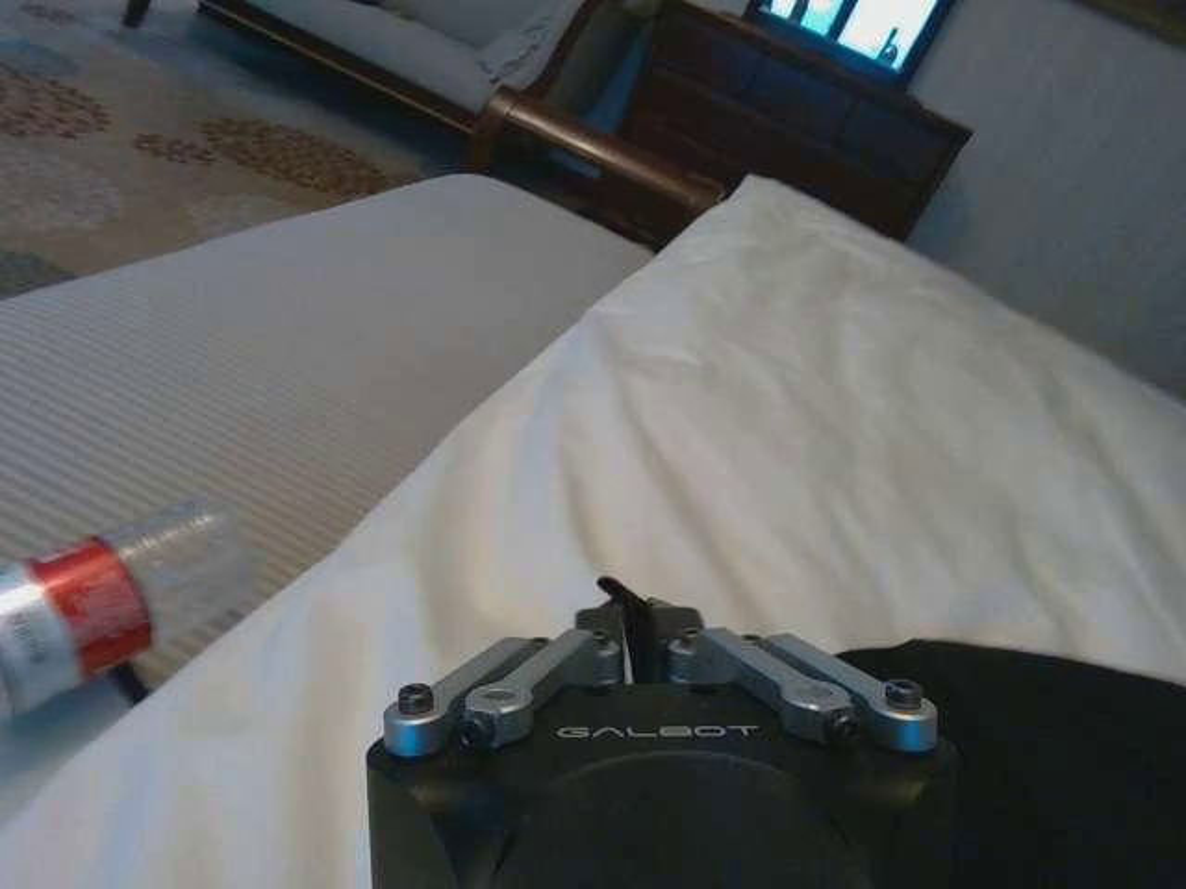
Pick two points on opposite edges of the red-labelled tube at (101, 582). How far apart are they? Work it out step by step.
Actual size ≈ 6.0 cm
Edges: (82, 541), (137, 656)
Size in the image = sqrt((137 - 82)^2 + (656 - 541)^2) = 127 px
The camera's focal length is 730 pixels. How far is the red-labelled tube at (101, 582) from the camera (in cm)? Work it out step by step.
Depth = focal length * actual size / size in the image = 730 * 6.0 / 127 = 34.5 cm
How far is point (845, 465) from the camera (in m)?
0.455
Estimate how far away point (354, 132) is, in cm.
273.0
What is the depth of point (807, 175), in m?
2.637
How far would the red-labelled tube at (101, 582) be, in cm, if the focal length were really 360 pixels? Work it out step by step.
Depth = focal length * actual size / size in the image = 360 * 6.0 / 127 = 17.0 cm
